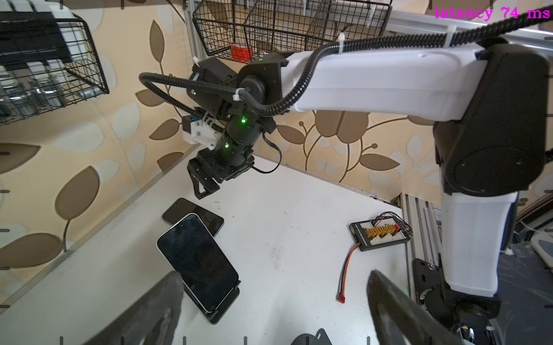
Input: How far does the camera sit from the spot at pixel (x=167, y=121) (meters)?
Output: 0.59 m
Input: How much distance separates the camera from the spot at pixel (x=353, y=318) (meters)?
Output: 0.38 m
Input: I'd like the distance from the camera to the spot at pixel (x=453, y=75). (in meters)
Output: 0.17 m
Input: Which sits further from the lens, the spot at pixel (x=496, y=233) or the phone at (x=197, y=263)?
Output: the phone at (x=197, y=263)
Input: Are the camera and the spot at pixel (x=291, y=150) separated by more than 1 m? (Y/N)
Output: N
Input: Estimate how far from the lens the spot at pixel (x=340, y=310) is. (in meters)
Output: 0.38 m
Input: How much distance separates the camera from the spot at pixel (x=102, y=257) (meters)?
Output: 0.41 m
